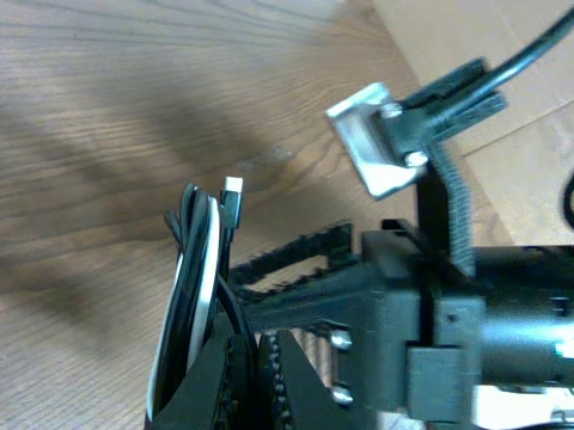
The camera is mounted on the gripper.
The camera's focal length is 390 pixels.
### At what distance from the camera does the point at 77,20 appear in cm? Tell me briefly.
Somewhere near 33.0 cm.

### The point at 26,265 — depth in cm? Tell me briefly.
Its depth is about 23.5 cm.

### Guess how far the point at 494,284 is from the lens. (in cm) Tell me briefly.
The depth is 15.8 cm.

